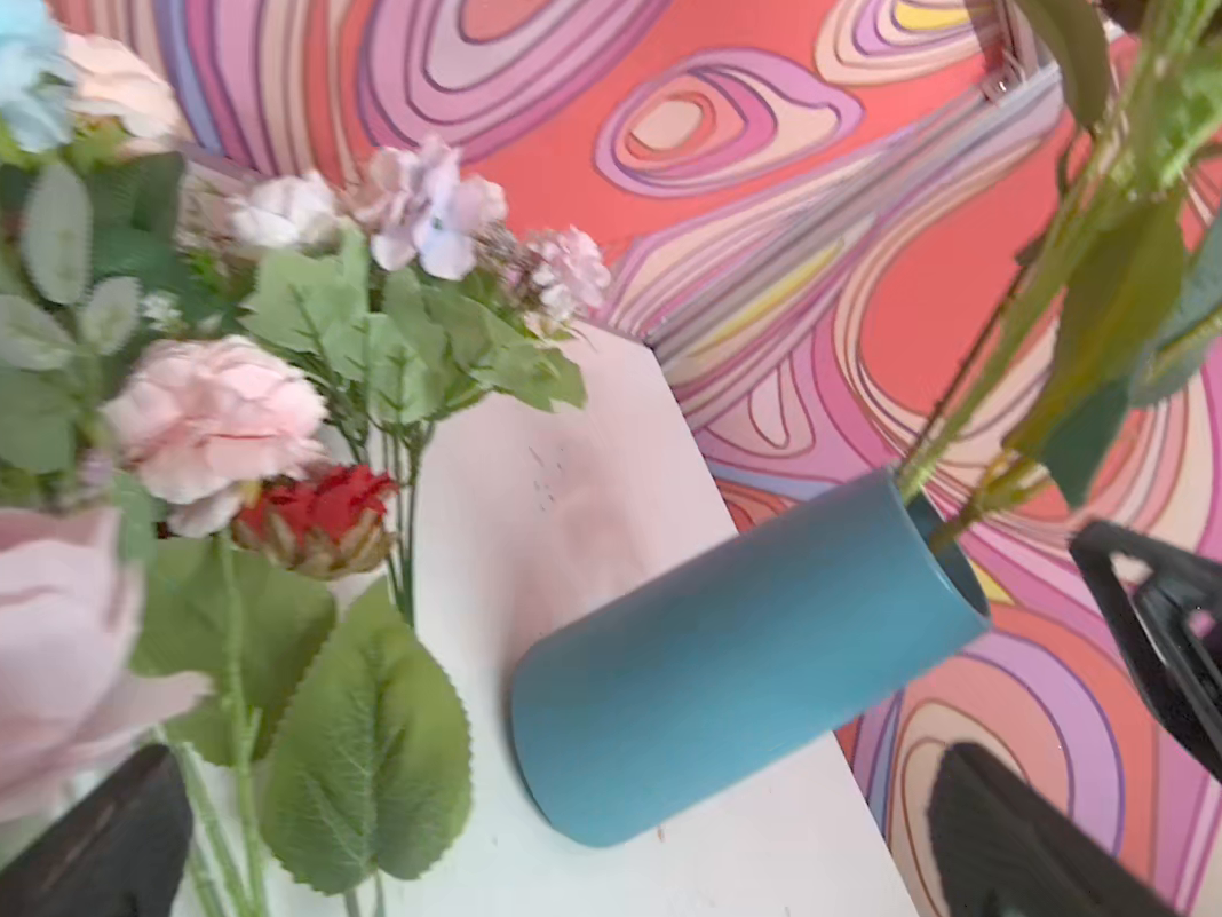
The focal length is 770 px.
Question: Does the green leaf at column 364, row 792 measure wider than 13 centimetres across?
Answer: nope

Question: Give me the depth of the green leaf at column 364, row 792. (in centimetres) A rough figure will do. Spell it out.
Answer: twenty-six centimetres

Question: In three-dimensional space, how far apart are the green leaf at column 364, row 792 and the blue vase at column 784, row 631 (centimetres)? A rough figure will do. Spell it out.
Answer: seventeen centimetres

